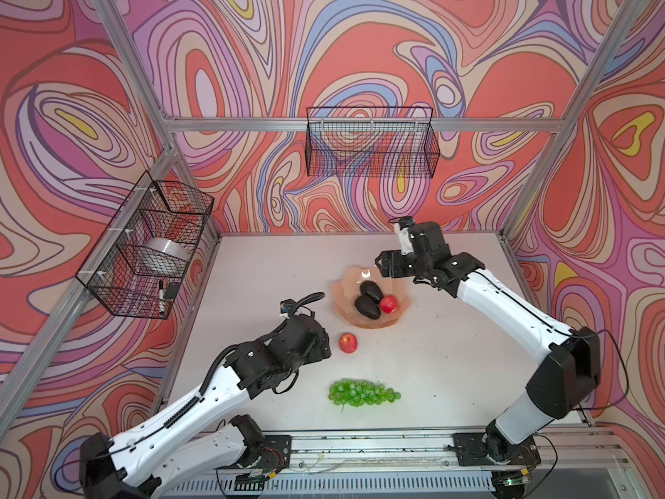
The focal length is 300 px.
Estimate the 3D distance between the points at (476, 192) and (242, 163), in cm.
85.4
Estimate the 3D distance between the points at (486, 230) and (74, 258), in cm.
133.7
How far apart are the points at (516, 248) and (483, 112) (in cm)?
56.4
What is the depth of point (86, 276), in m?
0.629
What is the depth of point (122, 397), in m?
0.752
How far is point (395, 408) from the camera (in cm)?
82.1
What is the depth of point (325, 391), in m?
0.838
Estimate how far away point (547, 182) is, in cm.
103.8
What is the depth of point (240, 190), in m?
1.118
